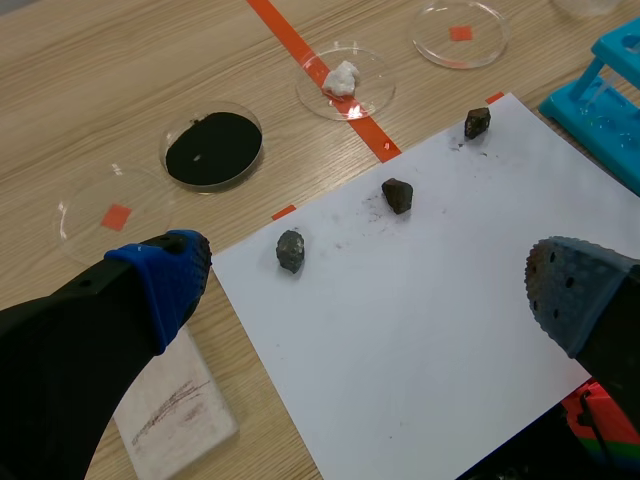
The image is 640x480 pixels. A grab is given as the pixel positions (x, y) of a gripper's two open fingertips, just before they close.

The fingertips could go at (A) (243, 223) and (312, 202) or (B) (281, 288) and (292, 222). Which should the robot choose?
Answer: B

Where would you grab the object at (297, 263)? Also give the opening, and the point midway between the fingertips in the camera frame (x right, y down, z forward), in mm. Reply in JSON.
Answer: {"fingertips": [[264, 253], [319, 255]], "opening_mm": 40, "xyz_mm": [-23, 5, 286]}

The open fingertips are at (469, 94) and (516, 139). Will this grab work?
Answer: No

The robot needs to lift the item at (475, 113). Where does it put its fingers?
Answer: [[451, 118], [498, 135]]

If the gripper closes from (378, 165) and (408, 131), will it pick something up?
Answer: No

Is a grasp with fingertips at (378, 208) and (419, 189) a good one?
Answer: Yes

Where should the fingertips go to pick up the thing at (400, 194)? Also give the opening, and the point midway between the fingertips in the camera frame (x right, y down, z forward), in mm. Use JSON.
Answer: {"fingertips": [[383, 219], [406, 178]], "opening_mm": 41, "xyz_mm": [55, -38, 302]}

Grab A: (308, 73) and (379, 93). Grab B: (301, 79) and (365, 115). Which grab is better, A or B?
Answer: A

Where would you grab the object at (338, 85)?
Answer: [[323, 72], [367, 95]]

